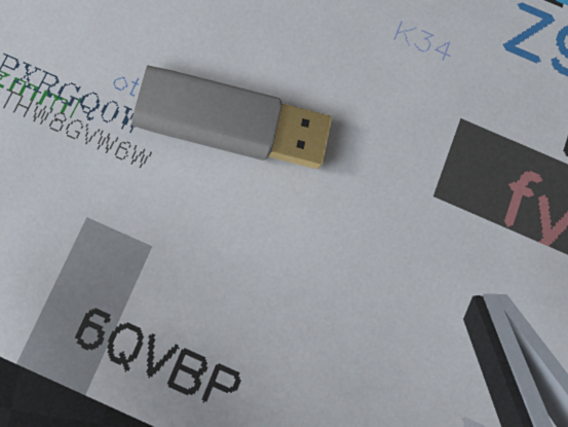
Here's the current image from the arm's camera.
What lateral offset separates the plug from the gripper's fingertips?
From here, 1.4cm to the right.

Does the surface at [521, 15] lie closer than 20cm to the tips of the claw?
Yes.

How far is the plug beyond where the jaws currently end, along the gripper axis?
It's 5.5cm.

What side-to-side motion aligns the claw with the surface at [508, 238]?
Roughly 7.9cm to the right for the surface at [508, 238].

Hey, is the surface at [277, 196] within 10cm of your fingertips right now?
Yes.

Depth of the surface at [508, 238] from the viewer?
It's 17.8cm away.

